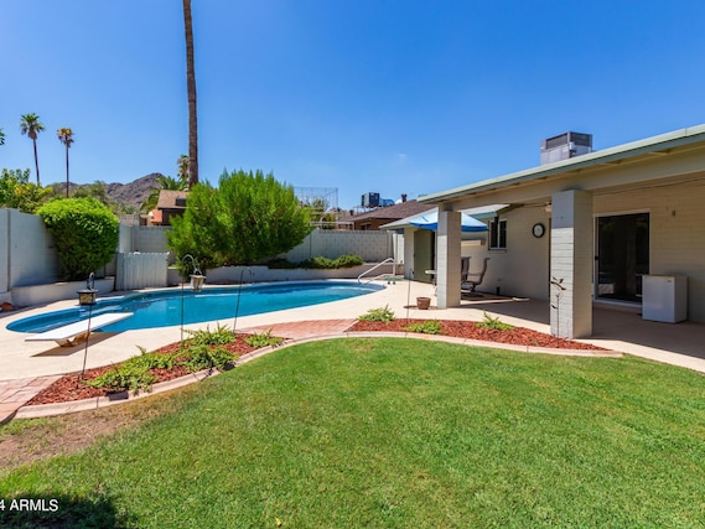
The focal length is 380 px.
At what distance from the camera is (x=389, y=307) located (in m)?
11.5

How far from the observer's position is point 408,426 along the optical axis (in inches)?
146

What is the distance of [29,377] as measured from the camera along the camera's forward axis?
5.48m

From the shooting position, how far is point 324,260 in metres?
21.9

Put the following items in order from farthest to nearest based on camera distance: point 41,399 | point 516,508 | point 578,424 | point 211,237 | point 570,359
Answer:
1. point 211,237
2. point 570,359
3. point 41,399
4. point 578,424
5. point 516,508

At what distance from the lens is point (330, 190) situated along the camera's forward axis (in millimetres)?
30868

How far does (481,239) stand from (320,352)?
11.2m

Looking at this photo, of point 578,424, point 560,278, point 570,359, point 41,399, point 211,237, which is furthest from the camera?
point 211,237

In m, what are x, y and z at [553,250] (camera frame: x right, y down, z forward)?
(4.16, -0.28, 7.68)

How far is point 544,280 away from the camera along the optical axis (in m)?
12.5

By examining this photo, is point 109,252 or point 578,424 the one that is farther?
point 109,252

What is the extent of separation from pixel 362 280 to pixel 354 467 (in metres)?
17.0

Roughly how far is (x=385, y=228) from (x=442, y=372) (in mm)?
15476

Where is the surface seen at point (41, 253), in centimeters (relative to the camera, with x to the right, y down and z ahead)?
(-1048, -38, 1326)

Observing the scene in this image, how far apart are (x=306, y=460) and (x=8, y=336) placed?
8.18 m

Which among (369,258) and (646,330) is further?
(369,258)

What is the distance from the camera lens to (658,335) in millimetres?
7515

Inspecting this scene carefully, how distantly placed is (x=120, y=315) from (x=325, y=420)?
23.1 ft

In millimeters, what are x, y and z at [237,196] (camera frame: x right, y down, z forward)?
(-5645, -3356, 18927)

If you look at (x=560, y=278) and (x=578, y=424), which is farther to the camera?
(x=560, y=278)

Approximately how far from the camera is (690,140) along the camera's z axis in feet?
16.5

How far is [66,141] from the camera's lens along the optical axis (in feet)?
197

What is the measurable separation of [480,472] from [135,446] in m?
2.98
